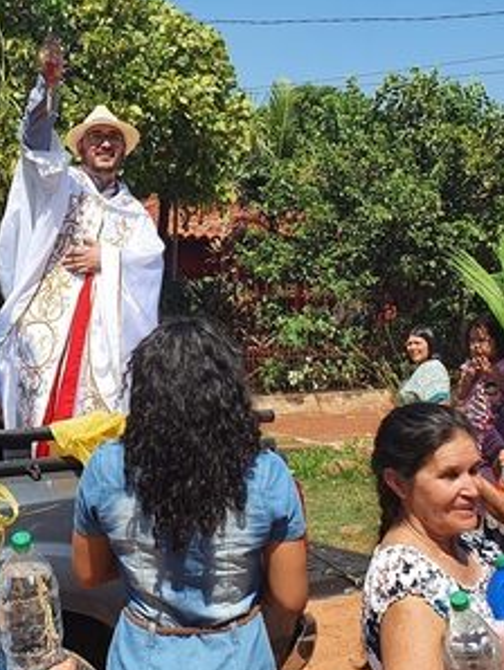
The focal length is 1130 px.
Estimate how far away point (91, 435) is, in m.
3.609
